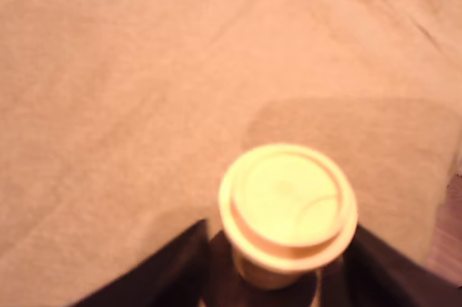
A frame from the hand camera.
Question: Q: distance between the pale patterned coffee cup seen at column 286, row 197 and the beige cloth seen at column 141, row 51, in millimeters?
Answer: 112 millimeters

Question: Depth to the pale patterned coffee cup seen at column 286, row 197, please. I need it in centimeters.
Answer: Around 10.2 centimeters.

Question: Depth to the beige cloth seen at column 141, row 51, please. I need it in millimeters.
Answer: About 181 millimeters.

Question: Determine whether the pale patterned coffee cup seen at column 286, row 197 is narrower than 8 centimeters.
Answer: Yes.

